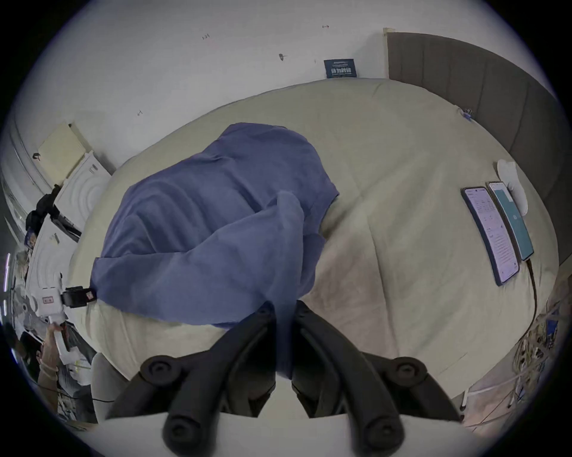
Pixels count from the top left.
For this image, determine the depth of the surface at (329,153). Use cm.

26.8 centimeters

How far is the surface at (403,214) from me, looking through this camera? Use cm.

18.1 centimeters

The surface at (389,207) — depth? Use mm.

191 millimeters

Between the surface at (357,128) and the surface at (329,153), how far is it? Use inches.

4.6 inches

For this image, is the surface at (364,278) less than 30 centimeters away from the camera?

yes

